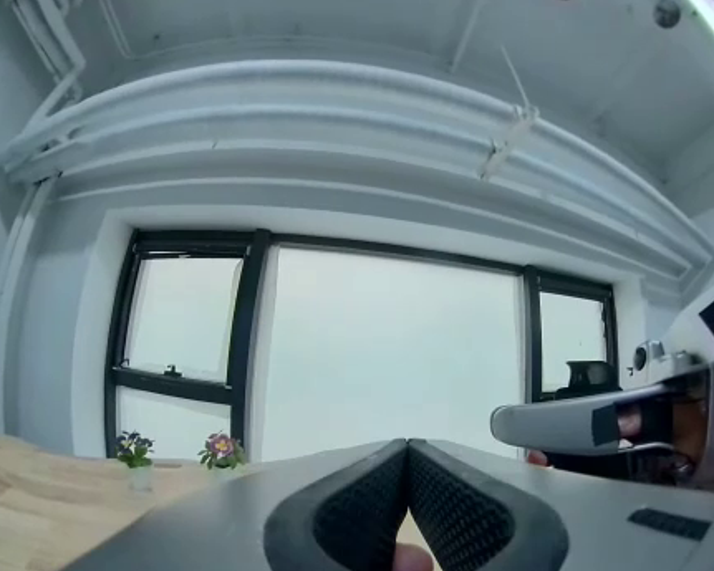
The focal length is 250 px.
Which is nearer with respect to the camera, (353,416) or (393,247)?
(353,416)

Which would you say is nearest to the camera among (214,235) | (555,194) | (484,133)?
(484,133)

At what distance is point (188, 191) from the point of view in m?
1.207

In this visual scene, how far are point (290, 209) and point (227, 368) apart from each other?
855 millimetres

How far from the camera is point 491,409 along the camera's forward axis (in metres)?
1.227

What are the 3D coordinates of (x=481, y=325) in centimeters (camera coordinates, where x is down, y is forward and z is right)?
(23.0, 137.5, 74.8)

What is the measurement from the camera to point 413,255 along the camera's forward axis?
1.448 meters

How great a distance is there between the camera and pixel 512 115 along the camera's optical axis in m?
0.757

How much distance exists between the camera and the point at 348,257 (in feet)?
4.845

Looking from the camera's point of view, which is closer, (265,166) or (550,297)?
(265,166)

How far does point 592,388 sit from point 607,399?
1.499 meters

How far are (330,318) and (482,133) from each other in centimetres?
114.2

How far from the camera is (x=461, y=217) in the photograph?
47.72 inches

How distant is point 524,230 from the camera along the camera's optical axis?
47.97 inches

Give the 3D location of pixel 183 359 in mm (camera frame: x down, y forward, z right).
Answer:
(390, 1282, -1008)

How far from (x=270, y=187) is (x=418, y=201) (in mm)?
726

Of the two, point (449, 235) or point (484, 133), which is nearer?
point (484, 133)

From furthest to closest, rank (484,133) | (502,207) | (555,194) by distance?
(502,207) > (555,194) > (484,133)

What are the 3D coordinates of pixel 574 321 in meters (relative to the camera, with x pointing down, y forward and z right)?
(0.221, 1.389, 1.560)

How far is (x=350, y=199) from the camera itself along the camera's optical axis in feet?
3.954

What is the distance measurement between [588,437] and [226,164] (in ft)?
5.167

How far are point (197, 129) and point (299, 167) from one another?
0.497 m

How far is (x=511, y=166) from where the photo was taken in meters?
0.970
